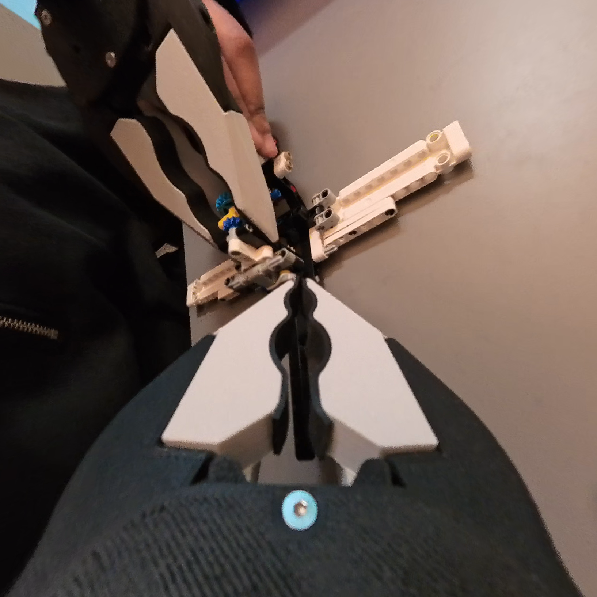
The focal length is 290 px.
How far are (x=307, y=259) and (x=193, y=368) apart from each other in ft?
0.396

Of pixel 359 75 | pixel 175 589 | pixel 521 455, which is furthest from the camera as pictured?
pixel 359 75

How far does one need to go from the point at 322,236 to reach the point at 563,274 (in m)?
0.120

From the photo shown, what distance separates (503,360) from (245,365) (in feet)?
0.382

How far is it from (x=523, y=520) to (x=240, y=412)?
0.058m

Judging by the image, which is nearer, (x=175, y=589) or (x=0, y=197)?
(x=175, y=589)

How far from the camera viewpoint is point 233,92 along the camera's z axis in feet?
0.553

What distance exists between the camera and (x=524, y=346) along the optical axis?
12.6cm

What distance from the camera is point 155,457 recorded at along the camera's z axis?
6.1 cm

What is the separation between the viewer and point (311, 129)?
0.223 m

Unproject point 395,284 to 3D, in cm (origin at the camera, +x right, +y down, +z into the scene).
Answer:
(5.5, -0.8, 16.5)

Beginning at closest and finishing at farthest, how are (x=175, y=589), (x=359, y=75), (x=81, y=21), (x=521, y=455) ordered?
(x=175, y=589), (x=521, y=455), (x=81, y=21), (x=359, y=75)

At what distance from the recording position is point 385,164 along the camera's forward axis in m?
0.172

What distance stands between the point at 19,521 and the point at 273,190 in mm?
250

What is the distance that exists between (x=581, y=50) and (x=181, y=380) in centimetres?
21.0

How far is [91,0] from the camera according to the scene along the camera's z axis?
0.139m

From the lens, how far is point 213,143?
0.149 m

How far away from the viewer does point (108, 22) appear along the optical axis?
140 mm

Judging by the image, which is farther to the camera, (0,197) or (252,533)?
(0,197)

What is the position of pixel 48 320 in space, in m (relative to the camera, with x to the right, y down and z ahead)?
(-0.177, 0.016, 0.210)

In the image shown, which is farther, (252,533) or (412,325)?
(412,325)

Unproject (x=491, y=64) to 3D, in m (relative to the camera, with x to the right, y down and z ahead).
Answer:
(0.099, -0.120, 0.153)

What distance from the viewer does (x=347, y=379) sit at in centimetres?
7.9
